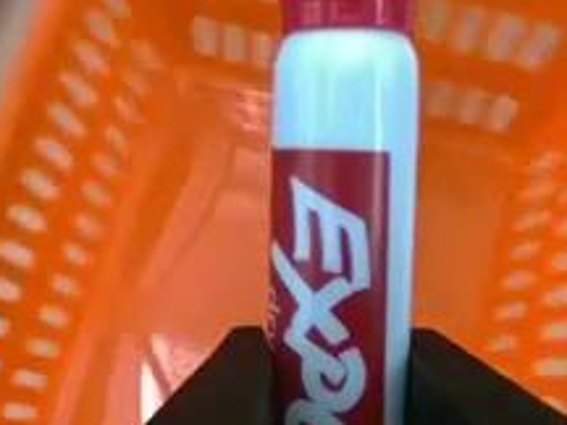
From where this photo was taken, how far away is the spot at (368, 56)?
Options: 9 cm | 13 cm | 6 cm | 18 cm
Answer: 9 cm
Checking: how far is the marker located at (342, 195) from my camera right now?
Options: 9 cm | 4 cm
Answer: 9 cm
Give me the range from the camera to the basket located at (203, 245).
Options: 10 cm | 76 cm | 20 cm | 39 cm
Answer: 20 cm
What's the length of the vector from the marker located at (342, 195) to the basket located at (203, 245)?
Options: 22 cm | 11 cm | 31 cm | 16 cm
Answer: 11 cm
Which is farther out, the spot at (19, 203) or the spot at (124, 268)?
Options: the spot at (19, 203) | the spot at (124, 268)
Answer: the spot at (124, 268)
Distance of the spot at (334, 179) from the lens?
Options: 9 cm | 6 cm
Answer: 9 cm
